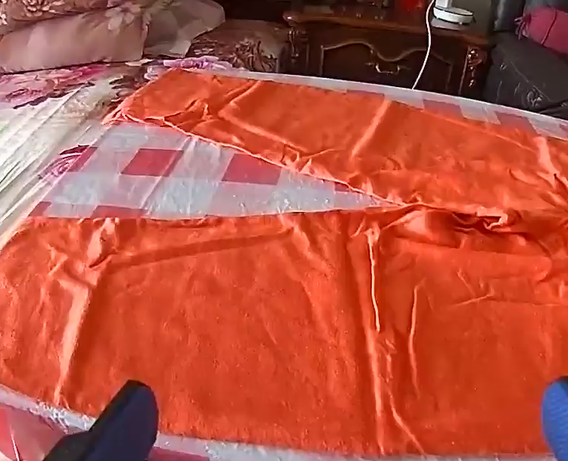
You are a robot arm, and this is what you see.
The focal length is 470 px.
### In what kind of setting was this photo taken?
Inside a furnished home

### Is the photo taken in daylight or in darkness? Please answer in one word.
Daylight

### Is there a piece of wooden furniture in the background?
Yes, there is.

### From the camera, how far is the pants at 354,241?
~39.6 centimeters.

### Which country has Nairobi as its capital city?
Kenya

